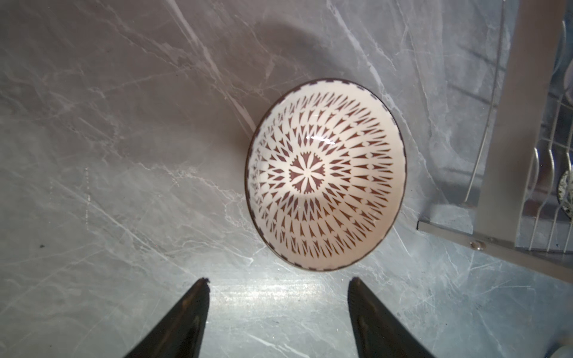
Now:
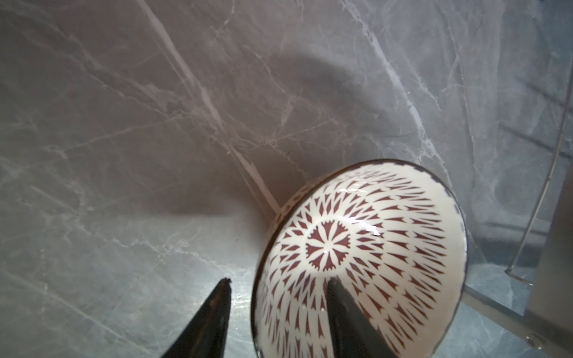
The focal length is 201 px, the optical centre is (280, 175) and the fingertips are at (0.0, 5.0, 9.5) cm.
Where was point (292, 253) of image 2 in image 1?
[278, 175]
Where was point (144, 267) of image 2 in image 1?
[162, 187]
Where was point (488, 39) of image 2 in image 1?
[431, 13]
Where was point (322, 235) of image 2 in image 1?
[302, 163]
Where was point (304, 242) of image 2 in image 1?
[287, 168]
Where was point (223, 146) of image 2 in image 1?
[221, 92]
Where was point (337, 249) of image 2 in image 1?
[314, 176]
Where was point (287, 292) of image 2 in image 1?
[275, 203]
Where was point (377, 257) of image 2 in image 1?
[347, 181]
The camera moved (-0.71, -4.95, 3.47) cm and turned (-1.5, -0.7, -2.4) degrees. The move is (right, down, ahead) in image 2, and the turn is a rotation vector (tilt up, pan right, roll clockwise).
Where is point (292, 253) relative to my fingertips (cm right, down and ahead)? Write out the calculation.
In image 1: (278, 175)
Lens distortion: small
With the camera's turn undone = (278, 175) rotated by (1.5, 0.7, 2.4) degrees = (281, 170)
Parallax in y = 170 - 253 = -83 px
Pixels from centre = 170 - 175 = -5 px
Depth = (focal length × move down - pixels from centre × move ahead) / parallax = (201 × (-4.95) - (-5) × 3.47) / (-83) = (-994.95 - (-17.35)) / (-83) = -977.6 / (-83) = 11.8 cm
Right of the camera ≈ 0.7 cm
Down from the camera ≈ 4.3 cm
From the fingertips = (right, down, depth) - fingertips = (0.7, 4.3, 11.8) - (0.0, 5.0, 9.5) = (0.7, -0.7, 2.3) cm
Is that point where the fingertips would close? no
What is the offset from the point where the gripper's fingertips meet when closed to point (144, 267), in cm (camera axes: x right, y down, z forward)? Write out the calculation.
In image 1: (162, 187)
Lens distortion: small
With the camera's turn undone = (162, 187) rotated by (1.5, 0.7, 2.4) degrees = (165, 177)
Parallax in y = 177 - 267 = -90 px
Pixels from centre = 177 - 175 = 2 px
Depth = (focal length × move down - pixels from centre × move ahead) / parallax = (201 × (-4.95) - 2 × 3.47) / (-90) = (-994.95 - 6.94) / (-90) = -1001.89 / (-90) = 11.1 cm
Right of the camera ≈ -7.5 cm
Down from the camera ≈ 4.8 cm
From the fingertips = (right, down, depth) - fingertips = (-7.5, 4.8, 11.1) - (0.0, 5.0, 9.5) = (-7.5, -0.2, 1.6) cm
Is that point where the fingertips would close? no
